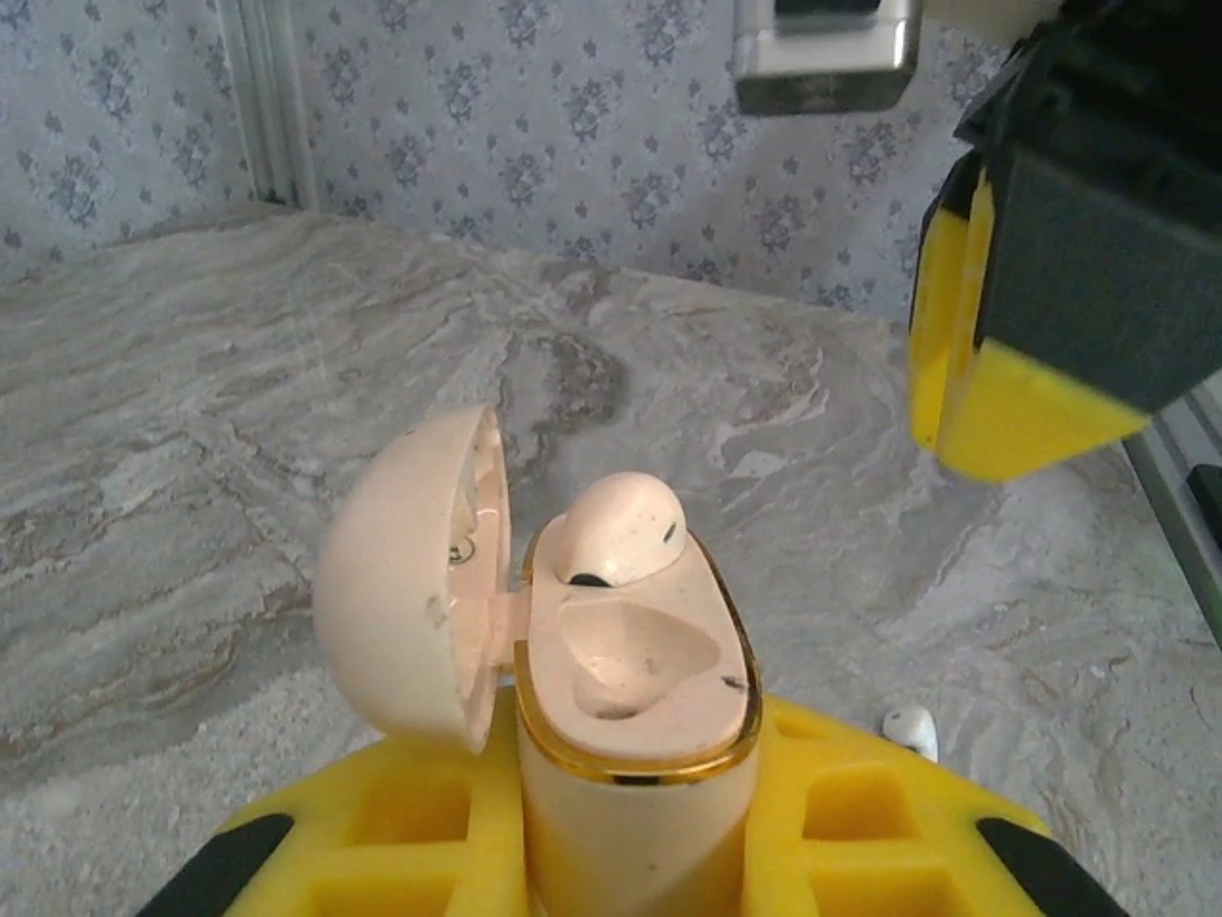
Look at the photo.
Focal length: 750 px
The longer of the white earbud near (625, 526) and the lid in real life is the lid.
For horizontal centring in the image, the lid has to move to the right.
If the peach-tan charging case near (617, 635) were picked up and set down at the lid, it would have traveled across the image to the left.
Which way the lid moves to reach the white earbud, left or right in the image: right.
